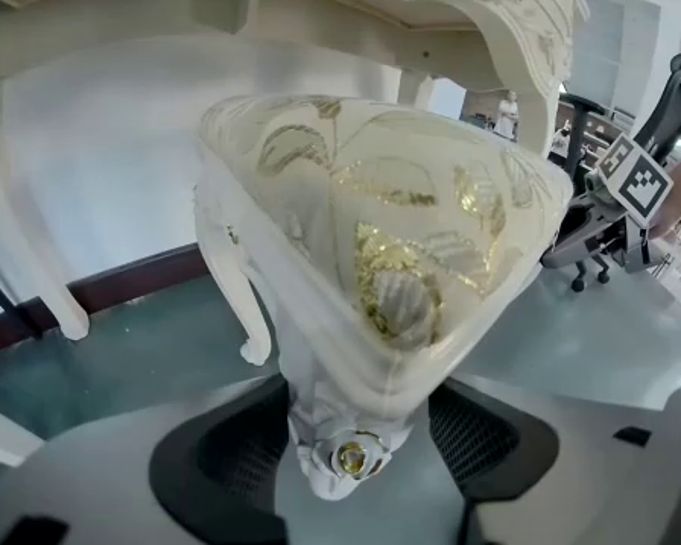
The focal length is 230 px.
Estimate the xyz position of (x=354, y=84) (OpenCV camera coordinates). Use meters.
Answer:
(0.033, -0.492, 0.496)

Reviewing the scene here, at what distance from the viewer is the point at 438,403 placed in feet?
0.241

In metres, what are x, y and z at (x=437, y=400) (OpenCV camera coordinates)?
(0.035, 0.048, 0.075)

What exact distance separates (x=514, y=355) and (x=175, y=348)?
0.793 meters

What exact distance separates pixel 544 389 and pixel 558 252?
432mm

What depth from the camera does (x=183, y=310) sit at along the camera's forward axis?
1.583ft

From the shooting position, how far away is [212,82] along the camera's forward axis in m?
0.341

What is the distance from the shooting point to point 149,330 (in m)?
0.427

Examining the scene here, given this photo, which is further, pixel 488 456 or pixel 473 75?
pixel 473 75

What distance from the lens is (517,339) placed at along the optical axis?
521 mm

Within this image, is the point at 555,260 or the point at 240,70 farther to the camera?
the point at 240,70

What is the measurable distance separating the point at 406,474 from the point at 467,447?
0.379 meters

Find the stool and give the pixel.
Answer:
(382, 246)

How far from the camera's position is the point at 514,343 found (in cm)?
51.0

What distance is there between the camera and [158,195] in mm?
409

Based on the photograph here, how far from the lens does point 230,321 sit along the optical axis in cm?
48.8

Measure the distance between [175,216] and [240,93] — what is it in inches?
11.98
